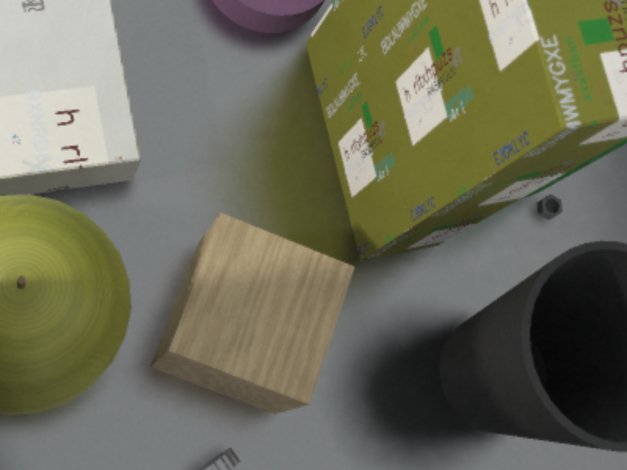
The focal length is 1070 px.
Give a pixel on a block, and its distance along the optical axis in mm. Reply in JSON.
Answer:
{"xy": [254, 317], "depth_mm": 384}

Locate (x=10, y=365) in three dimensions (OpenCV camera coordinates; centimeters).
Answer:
(-9.9, 4.3, 34.8)

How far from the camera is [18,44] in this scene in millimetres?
407

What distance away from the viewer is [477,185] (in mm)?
343

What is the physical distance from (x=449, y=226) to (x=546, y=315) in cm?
6.4

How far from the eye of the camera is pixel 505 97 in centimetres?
31.4

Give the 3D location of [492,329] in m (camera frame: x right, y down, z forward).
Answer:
(0.065, 0.034, 0.391)

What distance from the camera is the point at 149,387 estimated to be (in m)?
0.422

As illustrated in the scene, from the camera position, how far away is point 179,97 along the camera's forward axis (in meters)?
0.452

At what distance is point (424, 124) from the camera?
1.218 feet

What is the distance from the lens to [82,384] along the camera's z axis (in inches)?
14.53

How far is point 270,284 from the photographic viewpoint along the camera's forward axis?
38.9 centimetres
